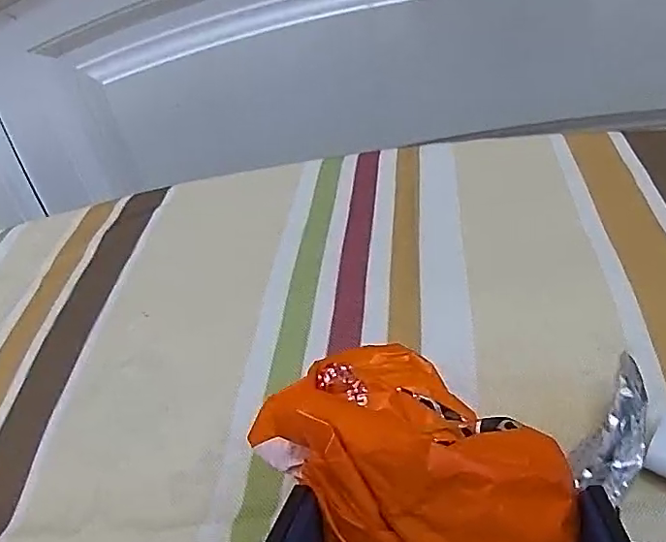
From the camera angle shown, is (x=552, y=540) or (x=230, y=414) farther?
(x=230, y=414)

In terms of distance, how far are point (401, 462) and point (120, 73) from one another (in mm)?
396

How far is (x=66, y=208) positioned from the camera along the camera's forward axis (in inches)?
18.69

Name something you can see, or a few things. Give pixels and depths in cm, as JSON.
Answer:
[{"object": "crumpled orange bag", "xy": [440, 494], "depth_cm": 9.4}]

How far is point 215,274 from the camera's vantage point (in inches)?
10.34

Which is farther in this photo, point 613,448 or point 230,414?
point 230,414

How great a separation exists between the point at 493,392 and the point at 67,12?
38.6cm

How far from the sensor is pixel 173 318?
0.246m

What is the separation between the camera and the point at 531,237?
0.228 meters

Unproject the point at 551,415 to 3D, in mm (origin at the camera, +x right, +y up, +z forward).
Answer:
(62, -41, 160)

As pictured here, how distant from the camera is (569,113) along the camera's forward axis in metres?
0.430

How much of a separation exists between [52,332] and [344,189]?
15.8cm

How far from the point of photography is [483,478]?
92 millimetres

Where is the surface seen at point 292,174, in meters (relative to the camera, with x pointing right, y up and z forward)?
(-0.023, 0.052, 0.320)

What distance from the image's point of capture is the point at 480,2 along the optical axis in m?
0.379

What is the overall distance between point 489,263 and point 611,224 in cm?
5.5

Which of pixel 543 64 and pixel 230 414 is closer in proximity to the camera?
pixel 230 414

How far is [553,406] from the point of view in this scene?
16.2cm
